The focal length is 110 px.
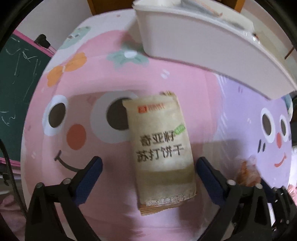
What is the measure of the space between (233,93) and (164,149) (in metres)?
0.141

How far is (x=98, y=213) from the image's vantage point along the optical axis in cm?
10.3

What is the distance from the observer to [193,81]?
0.141 metres

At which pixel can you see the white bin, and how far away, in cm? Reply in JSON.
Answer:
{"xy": [204, 49], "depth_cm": 10.5}

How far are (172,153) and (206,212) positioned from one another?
98mm

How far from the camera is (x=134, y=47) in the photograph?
163mm

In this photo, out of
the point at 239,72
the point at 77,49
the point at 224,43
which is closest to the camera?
the point at 224,43

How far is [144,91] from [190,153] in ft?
0.299

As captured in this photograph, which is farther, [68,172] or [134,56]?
[134,56]

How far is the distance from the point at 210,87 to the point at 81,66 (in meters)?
0.215

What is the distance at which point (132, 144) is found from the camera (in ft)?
0.378

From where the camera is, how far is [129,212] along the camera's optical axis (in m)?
0.104

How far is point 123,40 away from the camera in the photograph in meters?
0.170

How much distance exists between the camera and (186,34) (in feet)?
0.295

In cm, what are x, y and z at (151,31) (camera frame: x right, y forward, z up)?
(0.4, 9.7, 10.8)

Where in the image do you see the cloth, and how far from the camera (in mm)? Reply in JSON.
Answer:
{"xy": [89, 78], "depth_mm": 150}

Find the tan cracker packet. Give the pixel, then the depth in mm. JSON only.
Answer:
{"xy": [161, 148], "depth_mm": 109}

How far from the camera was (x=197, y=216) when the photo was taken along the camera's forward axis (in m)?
0.098

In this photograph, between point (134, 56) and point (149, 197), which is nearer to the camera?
point (149, 197)

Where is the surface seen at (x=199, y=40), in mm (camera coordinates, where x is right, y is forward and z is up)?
(58, 94, 97)
